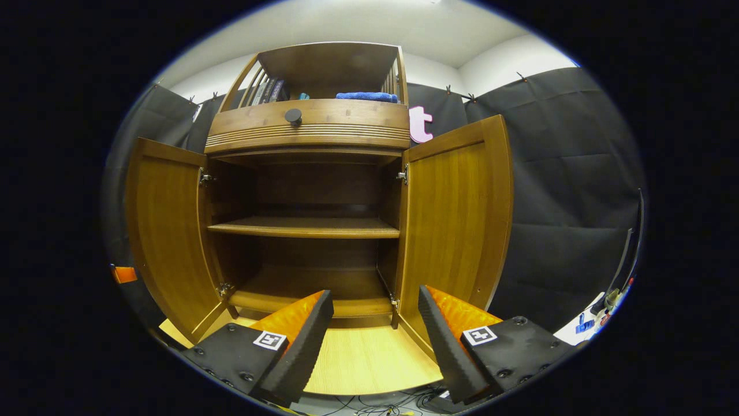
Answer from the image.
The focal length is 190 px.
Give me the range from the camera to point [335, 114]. 36.8 centimetres.
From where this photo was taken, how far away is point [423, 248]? 37.2 centimetres.
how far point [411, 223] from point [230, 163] 56.1 centimetres.
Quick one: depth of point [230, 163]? 42.5 centimetres.
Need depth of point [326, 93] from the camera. 64.8 centimetres.
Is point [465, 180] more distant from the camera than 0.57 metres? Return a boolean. False
